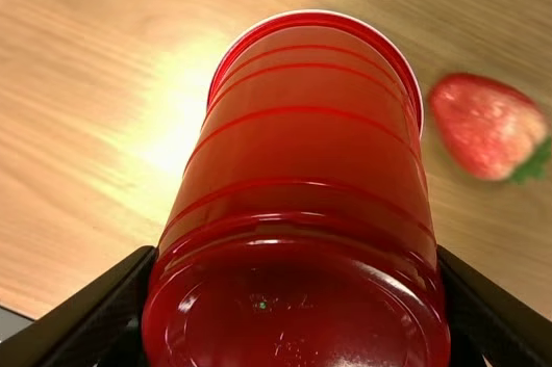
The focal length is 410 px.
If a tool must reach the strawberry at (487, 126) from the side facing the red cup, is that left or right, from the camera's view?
left
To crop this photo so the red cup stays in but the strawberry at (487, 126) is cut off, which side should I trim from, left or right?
right
